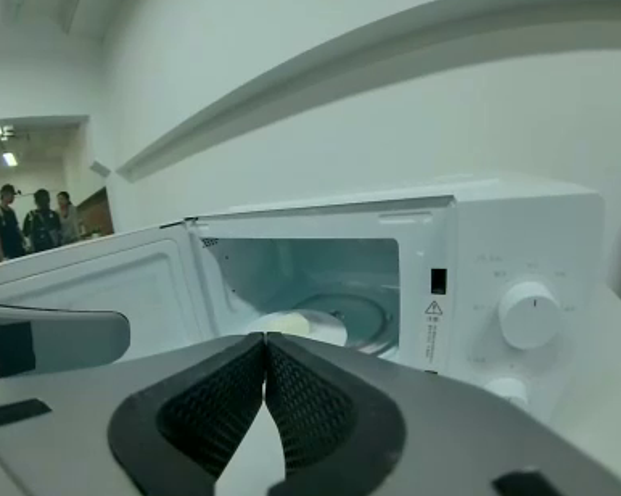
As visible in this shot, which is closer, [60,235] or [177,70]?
[177,70]

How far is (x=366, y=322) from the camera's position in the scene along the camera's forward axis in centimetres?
40.1

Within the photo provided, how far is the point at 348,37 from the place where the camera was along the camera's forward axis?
24.91 inches

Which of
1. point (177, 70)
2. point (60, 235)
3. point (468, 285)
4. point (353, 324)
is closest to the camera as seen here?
point (468, 285)

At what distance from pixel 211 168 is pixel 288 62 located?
32.18 inches

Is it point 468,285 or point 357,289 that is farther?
point 357,289

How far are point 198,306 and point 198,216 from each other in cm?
14.6

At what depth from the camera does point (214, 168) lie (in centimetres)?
131.2

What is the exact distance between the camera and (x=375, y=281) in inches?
20.41

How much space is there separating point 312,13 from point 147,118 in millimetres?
1388

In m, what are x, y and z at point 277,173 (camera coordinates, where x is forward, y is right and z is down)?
(1.099, -0.151, -0.351)

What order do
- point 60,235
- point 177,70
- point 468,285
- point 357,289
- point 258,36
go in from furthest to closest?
point 60,235 > point 177,70 > point 258,36 > point 357,289 > point 468,285

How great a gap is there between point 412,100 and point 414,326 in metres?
0.804

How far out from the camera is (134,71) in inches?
49.88

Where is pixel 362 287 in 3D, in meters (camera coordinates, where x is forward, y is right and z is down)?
(0.519, 0.110, 0.083)

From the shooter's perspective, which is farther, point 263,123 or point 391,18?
point 263,123

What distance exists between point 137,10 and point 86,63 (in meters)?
1.051

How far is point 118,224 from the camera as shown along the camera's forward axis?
2.081 meters

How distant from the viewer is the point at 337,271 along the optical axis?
56.4 cm

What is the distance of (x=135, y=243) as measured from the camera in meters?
0.274

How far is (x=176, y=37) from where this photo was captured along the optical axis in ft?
3.152

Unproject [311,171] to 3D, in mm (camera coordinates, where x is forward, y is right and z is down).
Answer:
(1011, 9, -325)

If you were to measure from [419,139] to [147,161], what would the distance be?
6.739 feet
